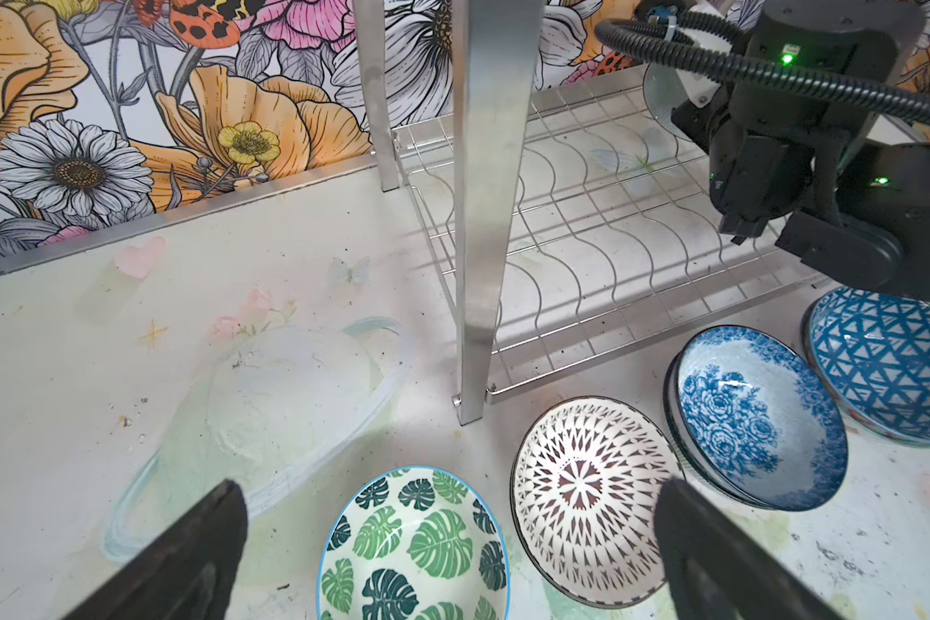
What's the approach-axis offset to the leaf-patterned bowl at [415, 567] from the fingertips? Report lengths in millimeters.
125 millimeters.
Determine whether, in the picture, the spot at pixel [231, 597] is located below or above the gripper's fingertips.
Below.
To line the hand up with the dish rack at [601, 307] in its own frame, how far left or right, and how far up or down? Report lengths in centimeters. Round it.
15 centimeters to the right; 13 centimeters down.
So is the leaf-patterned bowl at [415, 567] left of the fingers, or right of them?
Left.
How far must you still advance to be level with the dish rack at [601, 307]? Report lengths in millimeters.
294 millimeters.
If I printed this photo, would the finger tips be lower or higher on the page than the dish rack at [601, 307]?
Lower.
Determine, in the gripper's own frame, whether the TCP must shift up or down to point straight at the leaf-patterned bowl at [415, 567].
Down.
